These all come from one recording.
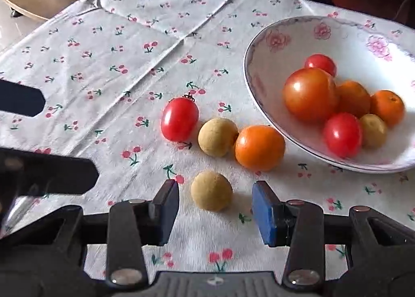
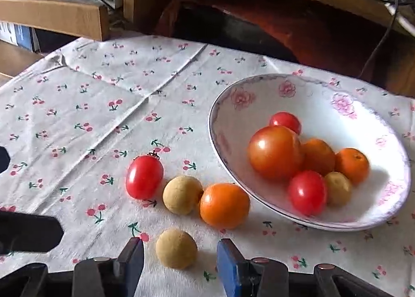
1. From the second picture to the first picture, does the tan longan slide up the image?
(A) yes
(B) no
(A) yes
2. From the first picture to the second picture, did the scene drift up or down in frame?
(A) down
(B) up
(A) down
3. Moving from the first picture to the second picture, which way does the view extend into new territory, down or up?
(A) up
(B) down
(A) up
